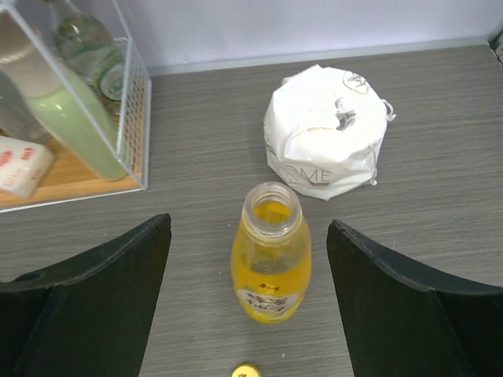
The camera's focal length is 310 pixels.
> Turn this photo 90° to the right: does the yellow bottle @ (x=271, y=249) end up above or below the pale green bottle @ (x=51, y=102)?
Options: below | above
below
> If the yellow bottle @ (x=271, y=249) is going to bump into the pale green bottle @ (x=51, y=102) by moving sideways, it has to move which way in the picture, left or right?
Options: right | left
left
> Reading the image line by line, starting at the top like a page of text, which of the yellow bottle @ (x=271, y=249) or the pale green bottle @ (x=51, y=102) comes later?
Options: the yellow bottle | the pale green bottle
the yellow bottle
